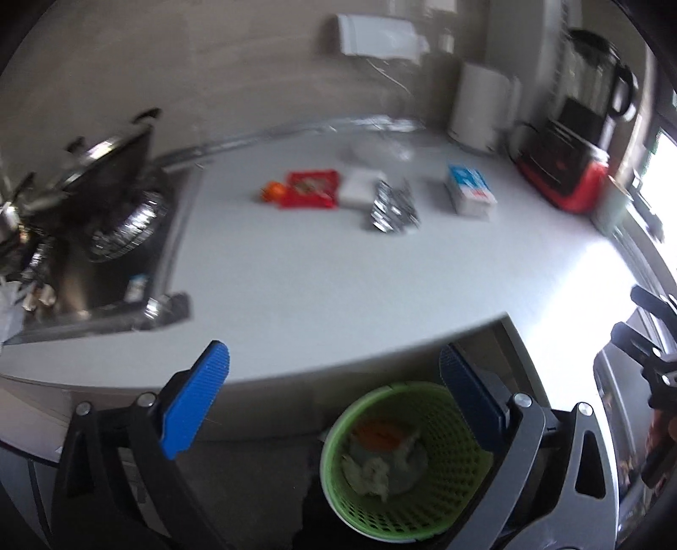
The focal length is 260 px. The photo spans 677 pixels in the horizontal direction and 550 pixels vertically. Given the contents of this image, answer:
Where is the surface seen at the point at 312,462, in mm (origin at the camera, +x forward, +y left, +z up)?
(809, 79, -715)

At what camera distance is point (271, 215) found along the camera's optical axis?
15.18 inches

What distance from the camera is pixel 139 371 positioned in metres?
0.224

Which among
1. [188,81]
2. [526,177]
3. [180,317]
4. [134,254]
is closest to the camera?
[180,317]

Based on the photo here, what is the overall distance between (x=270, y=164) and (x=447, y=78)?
55.9 centimetres

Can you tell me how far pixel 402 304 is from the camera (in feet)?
0.928

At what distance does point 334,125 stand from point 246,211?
38.2 cm

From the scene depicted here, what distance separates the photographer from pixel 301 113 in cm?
56.2

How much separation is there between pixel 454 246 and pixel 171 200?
1.656ft

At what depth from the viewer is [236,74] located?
43.8 cm

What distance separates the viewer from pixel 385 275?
30.9 cm

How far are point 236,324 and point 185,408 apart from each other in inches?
8.24

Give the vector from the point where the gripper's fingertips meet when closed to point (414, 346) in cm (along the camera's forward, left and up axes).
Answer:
(12.2, -8.4, -3.8)

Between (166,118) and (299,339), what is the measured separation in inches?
24.78

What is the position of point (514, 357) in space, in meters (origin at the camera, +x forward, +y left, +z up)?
(0.257, -0.227, -0.102)

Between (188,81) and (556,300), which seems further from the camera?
(188,81)

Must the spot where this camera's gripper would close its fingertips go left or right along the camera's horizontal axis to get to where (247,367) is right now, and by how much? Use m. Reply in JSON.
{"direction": "left", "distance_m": 0.085}

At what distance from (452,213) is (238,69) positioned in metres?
0.560

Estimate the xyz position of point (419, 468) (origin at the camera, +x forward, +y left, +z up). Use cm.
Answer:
(43.8, -19.2, -43.0)

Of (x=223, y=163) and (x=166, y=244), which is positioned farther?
(x=223, y=163)

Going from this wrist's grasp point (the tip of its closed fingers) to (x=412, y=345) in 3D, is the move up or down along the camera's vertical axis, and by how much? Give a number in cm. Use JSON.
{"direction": "down", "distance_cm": 3.7}

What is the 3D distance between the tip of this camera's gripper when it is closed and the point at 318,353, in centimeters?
12.6

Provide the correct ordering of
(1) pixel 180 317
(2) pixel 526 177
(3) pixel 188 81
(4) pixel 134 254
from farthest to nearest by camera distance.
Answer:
1. (2) pixel 526 177
2. (3) pixel 188 81
3. (4) pixel 134 254
4. (1) pixel 180 317

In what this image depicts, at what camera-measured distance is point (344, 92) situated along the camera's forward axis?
53.9 cm

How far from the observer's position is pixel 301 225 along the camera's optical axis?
367mm

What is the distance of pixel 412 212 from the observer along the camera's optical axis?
36.7cm
